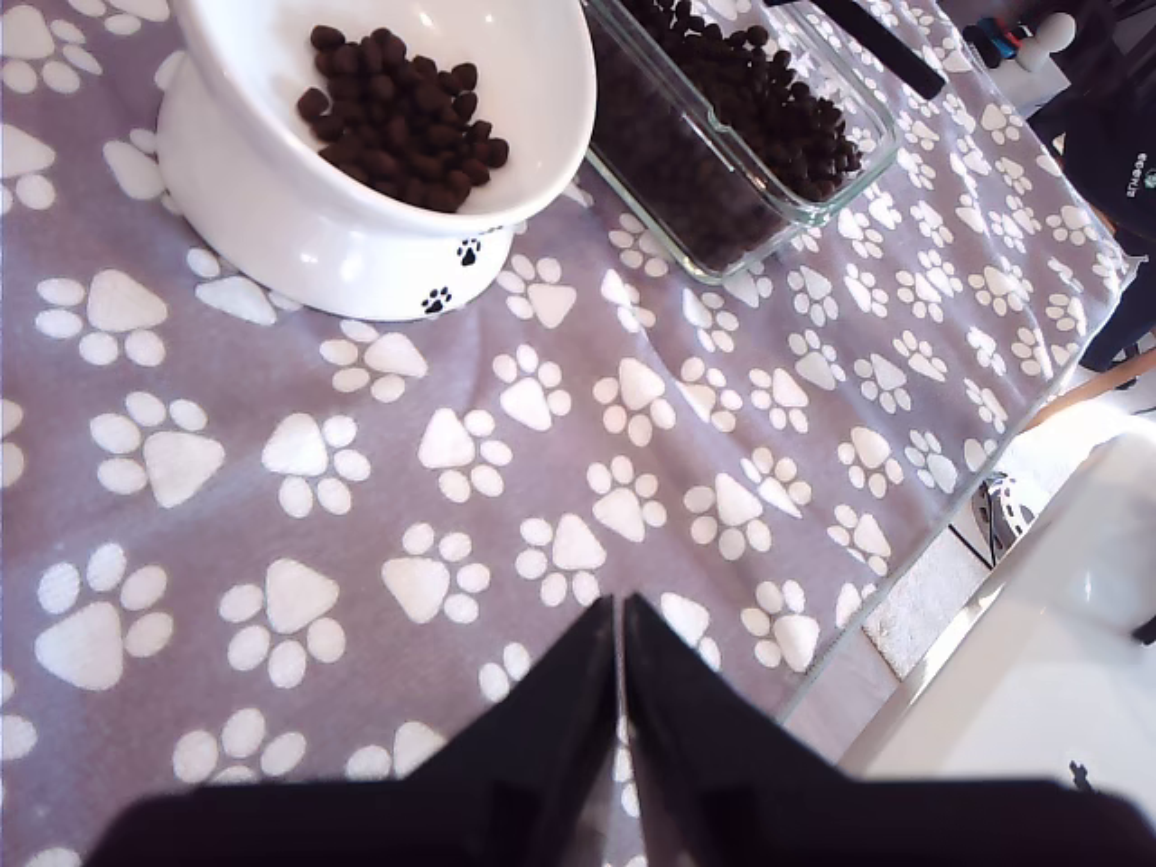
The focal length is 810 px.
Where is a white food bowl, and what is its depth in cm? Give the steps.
Pixel: (358, 253)
Edges: (159, 159), (580, 159)
Span in the image = 580 - 159 = 421 px
Real span ~ 12.7 cm
Distance = focal length * real span / span in the image = 810 * 12.7 / 421 = 24.4 cm
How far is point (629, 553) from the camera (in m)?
0.28
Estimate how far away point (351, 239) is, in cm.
23.7
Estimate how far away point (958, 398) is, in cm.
41.8
